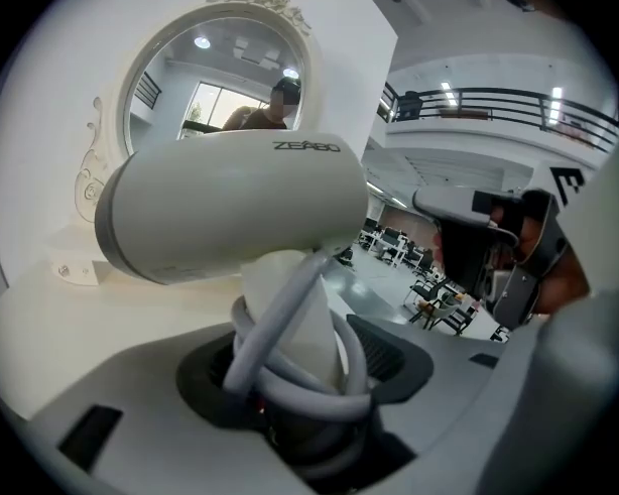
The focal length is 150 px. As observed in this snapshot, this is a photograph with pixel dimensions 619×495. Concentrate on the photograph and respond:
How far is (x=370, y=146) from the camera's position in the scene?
2.367 metres

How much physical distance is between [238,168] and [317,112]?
1.418 feet

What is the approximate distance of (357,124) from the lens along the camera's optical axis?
16.78 inches

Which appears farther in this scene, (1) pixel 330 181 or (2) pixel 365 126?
(2) pixel 365 126

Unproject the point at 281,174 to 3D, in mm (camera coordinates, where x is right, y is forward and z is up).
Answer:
(-12, 61, 31)

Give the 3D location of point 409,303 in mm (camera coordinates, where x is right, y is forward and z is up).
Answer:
(2017, 2661, -1149)

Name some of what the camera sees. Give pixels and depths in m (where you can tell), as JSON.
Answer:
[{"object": "grey cord", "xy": [272, 323]}, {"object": "barrel", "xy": [229, 212], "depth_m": 0.056}]

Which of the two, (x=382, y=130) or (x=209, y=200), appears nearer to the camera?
(x=209, y=200)

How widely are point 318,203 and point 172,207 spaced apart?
0.062 meters

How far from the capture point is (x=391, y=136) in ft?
6.690

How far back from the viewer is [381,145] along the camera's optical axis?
2.151m

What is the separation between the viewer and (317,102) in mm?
310

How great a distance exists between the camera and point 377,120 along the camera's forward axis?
1878 mm

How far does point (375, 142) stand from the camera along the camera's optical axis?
2.092 meters

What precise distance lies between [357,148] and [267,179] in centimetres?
56.3

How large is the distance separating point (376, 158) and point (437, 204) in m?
3.720

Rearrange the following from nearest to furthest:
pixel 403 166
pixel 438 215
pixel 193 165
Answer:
pixel 193 165, pixel 438 215, pixel 403 166

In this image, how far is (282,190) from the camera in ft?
0.200
